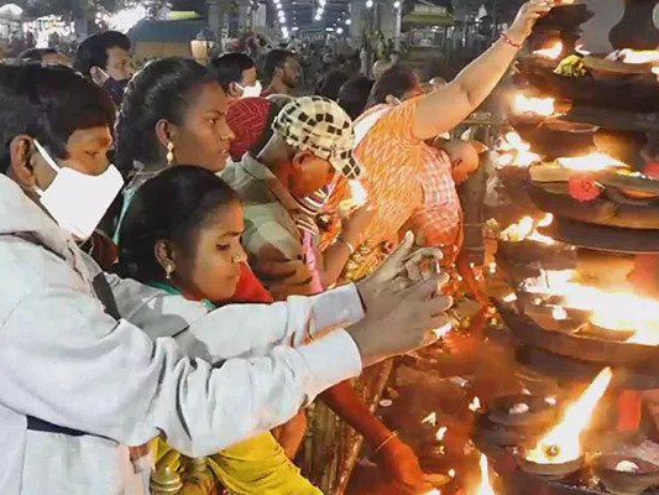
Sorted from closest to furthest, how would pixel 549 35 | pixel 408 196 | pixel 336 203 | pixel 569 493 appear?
pixel 569 493
pixel 336 203
pixel 408 196
pixel 549 35

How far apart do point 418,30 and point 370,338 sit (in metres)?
27.6

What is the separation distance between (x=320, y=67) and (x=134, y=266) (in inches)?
763

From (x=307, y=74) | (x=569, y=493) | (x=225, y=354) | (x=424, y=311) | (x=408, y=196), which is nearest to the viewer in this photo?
(x=424, y=311)

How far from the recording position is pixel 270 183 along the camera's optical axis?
3697 millimetres

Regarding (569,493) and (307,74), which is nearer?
(569,493)

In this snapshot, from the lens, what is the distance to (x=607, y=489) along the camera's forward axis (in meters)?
3.24

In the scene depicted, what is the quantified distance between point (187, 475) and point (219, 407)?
120 centimetres

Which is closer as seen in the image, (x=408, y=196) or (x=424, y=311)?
(x=424, y=311)

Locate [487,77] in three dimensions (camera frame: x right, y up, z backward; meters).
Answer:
(0.72, 0.78, -4.37)

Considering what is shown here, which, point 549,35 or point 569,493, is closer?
point 569,493

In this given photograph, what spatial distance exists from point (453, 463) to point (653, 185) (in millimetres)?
2188

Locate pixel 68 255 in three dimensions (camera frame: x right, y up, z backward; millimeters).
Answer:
(-552, -17, -2015)

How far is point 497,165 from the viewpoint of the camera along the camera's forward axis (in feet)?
26.1

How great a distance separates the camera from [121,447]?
1.96 metres

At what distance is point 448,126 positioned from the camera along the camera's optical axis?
4840 millimetres

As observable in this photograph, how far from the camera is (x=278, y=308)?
99.7 inches

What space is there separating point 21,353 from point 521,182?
9.33ft

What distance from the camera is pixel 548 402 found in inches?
146

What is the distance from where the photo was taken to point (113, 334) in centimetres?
184

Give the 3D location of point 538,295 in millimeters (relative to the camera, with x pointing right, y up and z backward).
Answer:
(807, -184, -3702)

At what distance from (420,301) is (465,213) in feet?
23.7

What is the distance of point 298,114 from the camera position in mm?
3739
